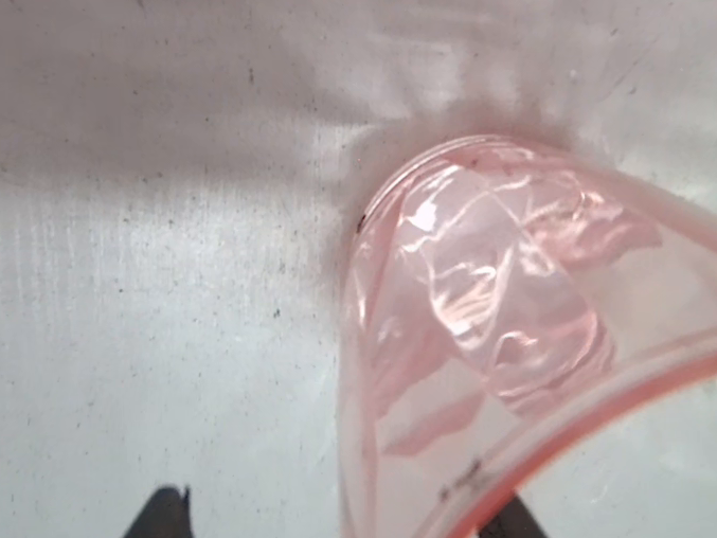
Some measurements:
The 3D distance between the spot at pixel (146, 180) and the spot at pixel (221, 78) comes to 26 millimetres.
The camera's distance to the spot at pixel (221, 78) comes out to 138 millimetres.
Seen from the camera, the spot at pixel (410, 154) lies at a depth of 151 millimetres.
By my estimate, the spot at pixel (146, 180) is 145 millimetres from the camera.
Between the spot at pixel (218, 41) and the spot at pixel (199, 293), the one more in the foreground is the spot at pixel (218, 41).
The camera is separated from the spot at pixel (185, 113) by 140 millimetres.
